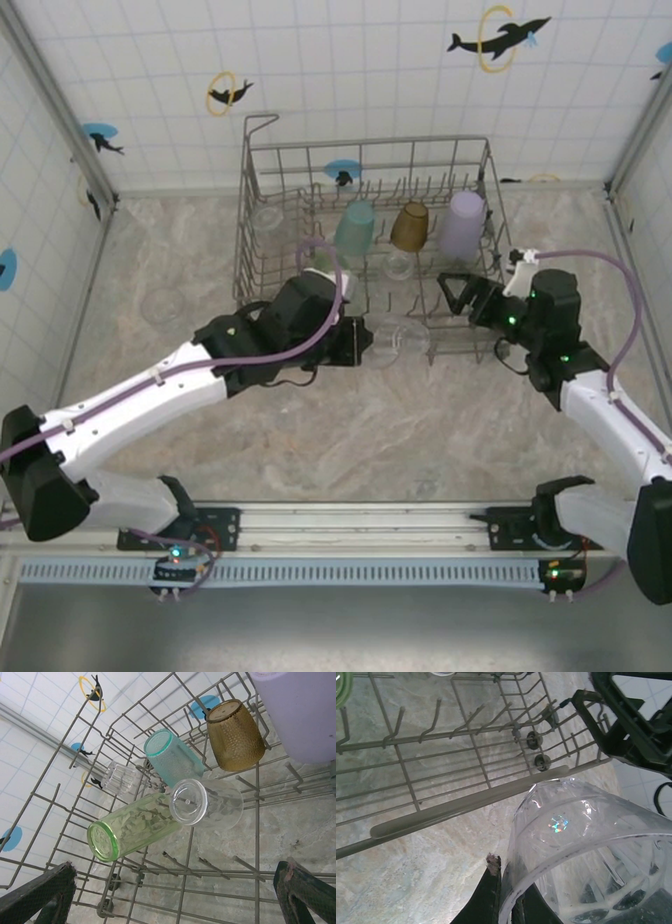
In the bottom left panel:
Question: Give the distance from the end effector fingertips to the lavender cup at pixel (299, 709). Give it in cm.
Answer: Around 20.4 cm to the lavender cup at pixel (299, 709).

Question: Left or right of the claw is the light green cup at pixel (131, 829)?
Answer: Easy: left.

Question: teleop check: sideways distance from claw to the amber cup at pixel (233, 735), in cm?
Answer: Probably 8.2 cm to the right.

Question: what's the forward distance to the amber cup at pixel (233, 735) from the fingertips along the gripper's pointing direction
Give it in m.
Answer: 0.219 m or so.

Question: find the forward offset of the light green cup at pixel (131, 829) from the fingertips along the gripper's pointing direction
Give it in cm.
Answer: Approximately 17.4 cm.

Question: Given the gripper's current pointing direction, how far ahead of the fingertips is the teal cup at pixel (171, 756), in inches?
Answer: Roughly 10.1 in ahead of the tips.

